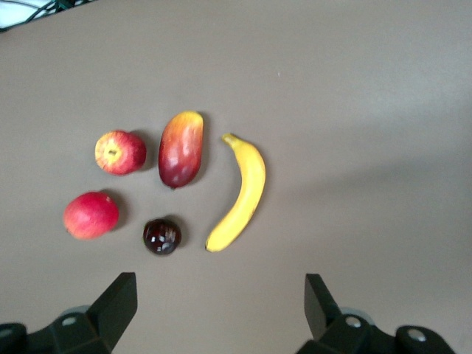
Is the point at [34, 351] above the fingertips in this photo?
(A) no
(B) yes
A
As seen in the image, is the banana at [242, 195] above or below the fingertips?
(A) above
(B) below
A
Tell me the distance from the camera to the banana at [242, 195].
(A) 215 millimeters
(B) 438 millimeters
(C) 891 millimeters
B
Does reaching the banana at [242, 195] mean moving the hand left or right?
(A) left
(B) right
B
